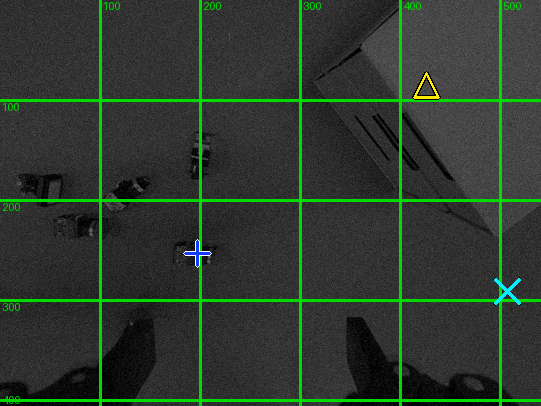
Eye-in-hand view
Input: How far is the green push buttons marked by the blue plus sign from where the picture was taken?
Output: 56.4 centimetres
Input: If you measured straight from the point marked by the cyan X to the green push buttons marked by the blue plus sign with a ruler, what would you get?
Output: 61.2 centimetres
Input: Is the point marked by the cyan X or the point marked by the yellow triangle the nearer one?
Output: the point marked by the yellow triangle
